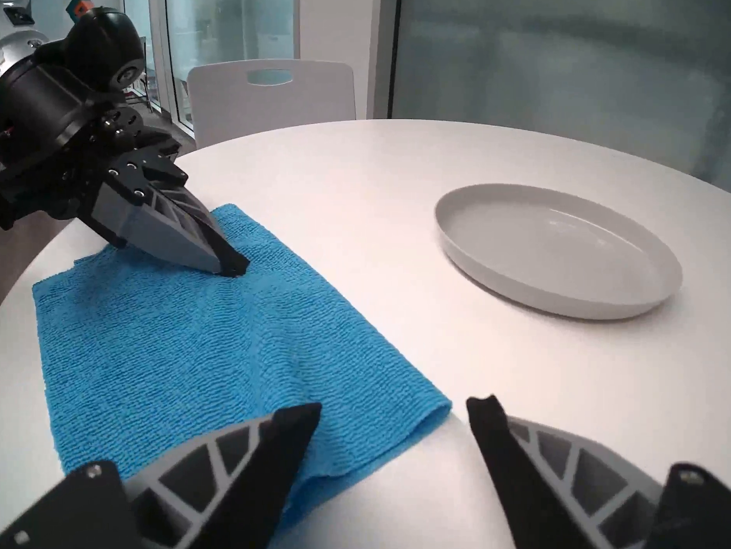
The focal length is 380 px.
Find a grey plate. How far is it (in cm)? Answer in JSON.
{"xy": [555, 251], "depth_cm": 28.6}
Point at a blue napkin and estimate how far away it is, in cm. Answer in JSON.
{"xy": [161, 353], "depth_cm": 17.0}
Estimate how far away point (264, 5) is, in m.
1.646
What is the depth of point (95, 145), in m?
0.176
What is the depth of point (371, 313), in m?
0.212
